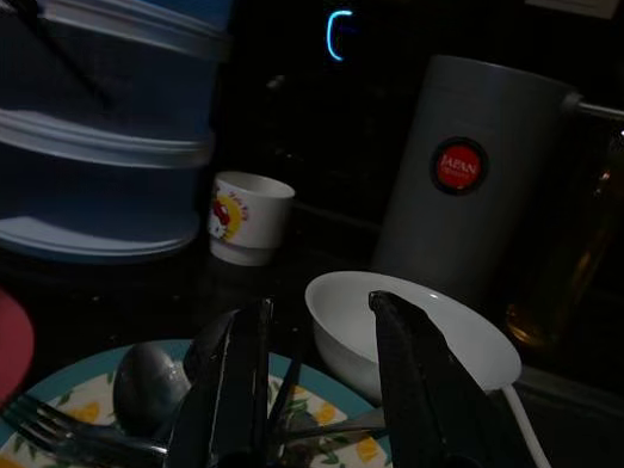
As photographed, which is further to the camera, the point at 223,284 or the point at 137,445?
the point at 223,284

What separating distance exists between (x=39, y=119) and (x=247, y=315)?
349 mm

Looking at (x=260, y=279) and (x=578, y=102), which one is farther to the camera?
(x=260, y=279)

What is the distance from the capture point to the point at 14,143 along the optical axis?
0.361 m

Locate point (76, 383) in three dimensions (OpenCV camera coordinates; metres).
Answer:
(-0.124, 0.079, 0.245)

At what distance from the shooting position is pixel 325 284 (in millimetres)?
382

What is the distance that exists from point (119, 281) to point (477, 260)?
1.012 ft

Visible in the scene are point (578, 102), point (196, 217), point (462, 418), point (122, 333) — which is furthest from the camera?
point (196, 217)

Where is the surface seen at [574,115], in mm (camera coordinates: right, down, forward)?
(206, -93, 391)

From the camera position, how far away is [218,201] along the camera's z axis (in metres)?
0.472

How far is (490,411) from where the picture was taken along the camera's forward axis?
0.074m

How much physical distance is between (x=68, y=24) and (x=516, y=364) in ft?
1.302

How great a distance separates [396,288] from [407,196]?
82mm

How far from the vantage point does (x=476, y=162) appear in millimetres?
398

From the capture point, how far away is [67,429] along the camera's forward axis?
8.11 inches

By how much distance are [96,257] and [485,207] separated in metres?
0.331

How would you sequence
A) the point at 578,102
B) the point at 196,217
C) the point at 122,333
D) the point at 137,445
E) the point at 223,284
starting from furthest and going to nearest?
the point at 196,217
the point at 223,284
the point at 578,102
the point at 122,333
the point at 137,445

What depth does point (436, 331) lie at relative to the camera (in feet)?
0.304

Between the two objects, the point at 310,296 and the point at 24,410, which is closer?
the point at 24,410

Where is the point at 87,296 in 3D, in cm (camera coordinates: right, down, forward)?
(-17.2, 4.8, 35.9)

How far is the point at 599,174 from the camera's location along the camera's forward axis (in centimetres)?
45.5

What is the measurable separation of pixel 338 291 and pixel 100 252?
0.676 ft

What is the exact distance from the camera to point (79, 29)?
34.5 centimetres
